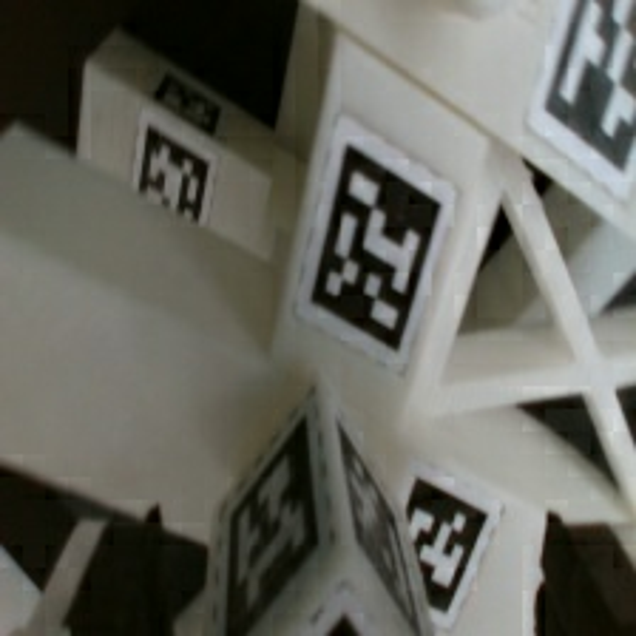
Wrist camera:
- Find the real distance, not the image one, between the surface at 120,293 and the surface at 273,609. (Unit: cm) Return JSON.
- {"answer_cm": 4.4}
- What distance separates the surface at 112,237 from the camera? (Unit: cm) Return JSON.
- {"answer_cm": 9.3}
- Tell me which of the surface at 171,217 and the surface at 265,586 sits nearer to the lens. Return JSON.
- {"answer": "surface at 265,586"}
